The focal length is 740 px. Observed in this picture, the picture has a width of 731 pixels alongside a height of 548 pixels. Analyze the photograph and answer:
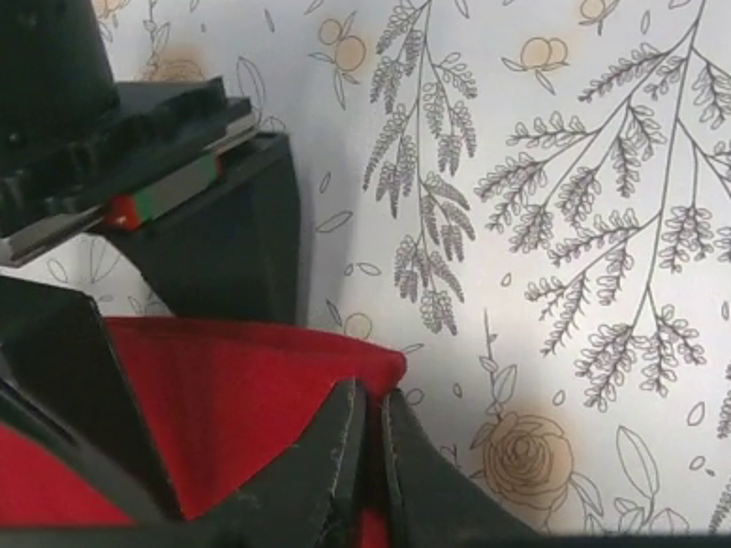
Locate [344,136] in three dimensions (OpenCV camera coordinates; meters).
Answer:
(-0.007, -0.044, 0.241)

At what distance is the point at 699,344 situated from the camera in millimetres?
198

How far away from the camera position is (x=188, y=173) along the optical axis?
0.17 m

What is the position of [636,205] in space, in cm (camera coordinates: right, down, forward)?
(7.7, -1.9, 20.8)

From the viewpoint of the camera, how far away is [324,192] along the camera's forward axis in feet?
0.79

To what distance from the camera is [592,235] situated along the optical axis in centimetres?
21.1

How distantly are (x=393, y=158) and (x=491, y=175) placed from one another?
0.03 m

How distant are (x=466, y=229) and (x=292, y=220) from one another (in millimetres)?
53

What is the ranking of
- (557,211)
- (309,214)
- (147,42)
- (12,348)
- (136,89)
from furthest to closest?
1. (147,42)
2. (309,214)
3. (557,211)
4. (136,89)
5. (12,348)

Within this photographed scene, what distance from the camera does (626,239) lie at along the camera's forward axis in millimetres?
208

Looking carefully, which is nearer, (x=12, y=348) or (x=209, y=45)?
(x=12, y=348)

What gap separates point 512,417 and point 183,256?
0.11 meters

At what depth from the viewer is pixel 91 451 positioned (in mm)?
160

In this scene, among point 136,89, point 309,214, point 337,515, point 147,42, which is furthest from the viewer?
point 147,42

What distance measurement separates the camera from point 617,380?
0.671 feet

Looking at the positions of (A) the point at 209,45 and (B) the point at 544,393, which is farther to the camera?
(A) the point at 209,45

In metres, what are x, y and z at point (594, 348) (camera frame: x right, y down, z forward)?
(0.065, 0.021, 0.207)

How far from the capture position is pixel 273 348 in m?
0.21

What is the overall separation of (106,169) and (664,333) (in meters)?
0.15

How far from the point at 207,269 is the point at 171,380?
0.120ft

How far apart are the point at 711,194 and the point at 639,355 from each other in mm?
48

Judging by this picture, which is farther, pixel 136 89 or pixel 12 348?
pixel 136 89

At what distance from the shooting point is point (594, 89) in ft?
0.71
